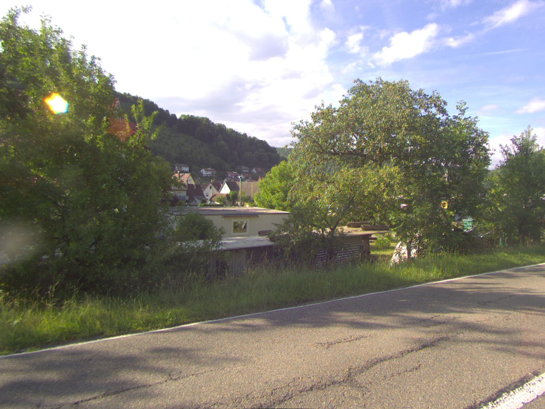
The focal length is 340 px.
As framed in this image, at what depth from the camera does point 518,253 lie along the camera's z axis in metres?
10.4

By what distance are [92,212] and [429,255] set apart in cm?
872

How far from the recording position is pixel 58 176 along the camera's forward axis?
18.0 feet

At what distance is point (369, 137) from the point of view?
11205 mm

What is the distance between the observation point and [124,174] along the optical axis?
22.1 ft

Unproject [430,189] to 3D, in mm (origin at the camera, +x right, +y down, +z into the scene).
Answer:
(5348, -478, 11219)

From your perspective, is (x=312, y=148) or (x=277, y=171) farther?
(x=277, y=171)

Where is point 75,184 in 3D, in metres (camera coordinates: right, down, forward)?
(-3.54, -0.35, 6.15)

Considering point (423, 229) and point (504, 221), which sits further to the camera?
point (504, 221)

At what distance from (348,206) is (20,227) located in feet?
24.8

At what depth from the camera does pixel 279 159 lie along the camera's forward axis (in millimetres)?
45748

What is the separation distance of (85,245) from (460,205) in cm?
1118

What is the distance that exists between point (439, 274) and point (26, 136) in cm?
840

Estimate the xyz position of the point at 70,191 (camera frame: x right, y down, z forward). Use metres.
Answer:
(-3.25, -0.20, 5.48)

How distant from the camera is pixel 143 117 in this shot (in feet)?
24.4

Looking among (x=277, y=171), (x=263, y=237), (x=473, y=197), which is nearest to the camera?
(x=263, y=237)

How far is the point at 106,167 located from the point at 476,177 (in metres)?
11.0

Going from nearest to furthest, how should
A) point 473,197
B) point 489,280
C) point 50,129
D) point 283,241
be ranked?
point 50,129 < point 489,280 < point 283,241 < point 473,197

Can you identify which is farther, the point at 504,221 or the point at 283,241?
the point at 504,221

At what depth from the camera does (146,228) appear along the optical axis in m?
6.41

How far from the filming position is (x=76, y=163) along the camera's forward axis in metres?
6.05

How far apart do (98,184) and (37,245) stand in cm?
143

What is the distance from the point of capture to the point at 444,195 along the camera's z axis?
1221cm
